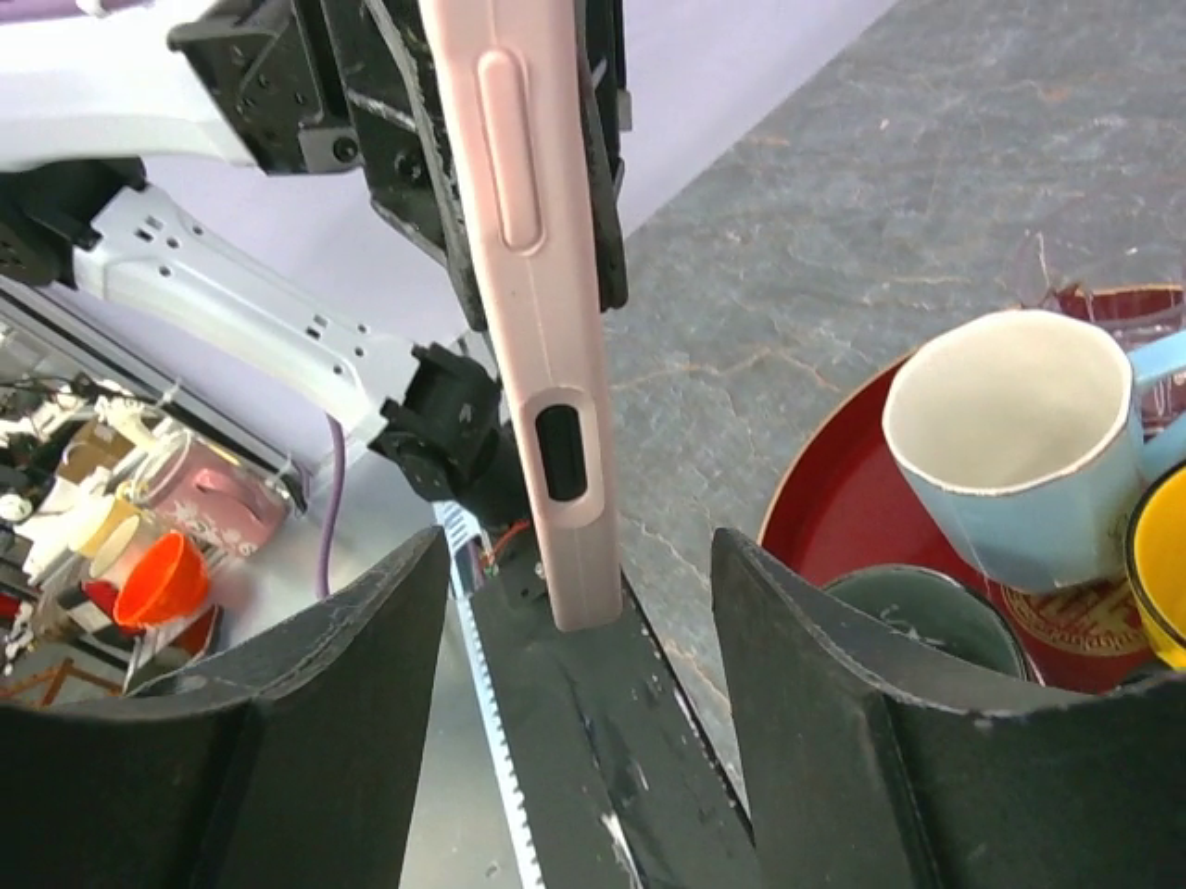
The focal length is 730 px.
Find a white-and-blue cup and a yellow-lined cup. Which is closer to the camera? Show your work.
White-and-blue cup: pixel (1009, 454), depth ≈ 29.0 cm
Yellow-lined cup: pixel (1159, 547), depth ≈ 24.0 cm
Comparison: 24.0 < 29.0
Closer to the camera: yellow-lined cup
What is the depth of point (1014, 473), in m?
0.294
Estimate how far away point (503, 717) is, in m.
0.466
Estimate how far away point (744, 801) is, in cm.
35.0
